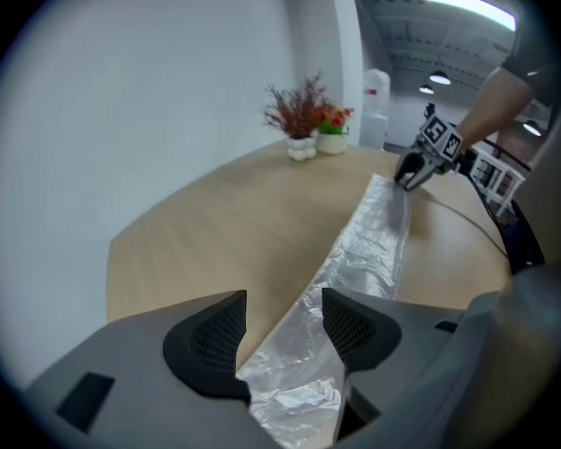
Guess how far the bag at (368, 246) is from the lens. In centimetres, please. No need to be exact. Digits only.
21

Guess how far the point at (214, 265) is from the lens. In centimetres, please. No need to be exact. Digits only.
23

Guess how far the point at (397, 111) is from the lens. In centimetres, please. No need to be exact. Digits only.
239

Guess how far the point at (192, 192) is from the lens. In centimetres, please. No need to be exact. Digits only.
44

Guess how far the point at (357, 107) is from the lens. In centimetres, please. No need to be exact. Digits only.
88

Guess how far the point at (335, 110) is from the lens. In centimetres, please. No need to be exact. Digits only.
38

